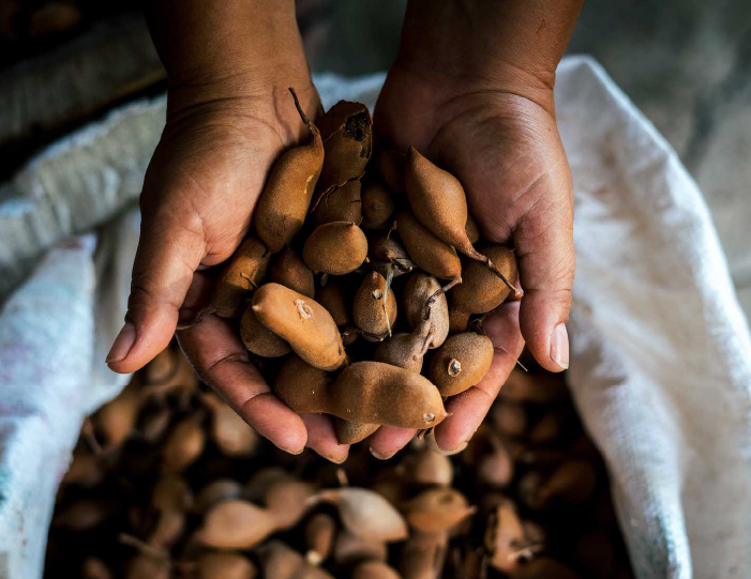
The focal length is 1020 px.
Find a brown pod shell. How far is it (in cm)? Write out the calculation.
Pixel: (364, 396)
Edges: (274, 385), (441, 402)
Size in pixels = √((441 - 274)² + (402 - 385)²) = 168 px
True size ≈ 7.0 cm
Depth = focal length · true size / size in pixels = 1020 · 7.0 / 168 = 42.5 cm
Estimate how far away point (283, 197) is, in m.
0.45
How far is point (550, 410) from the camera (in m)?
0.60
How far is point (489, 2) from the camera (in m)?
0.51
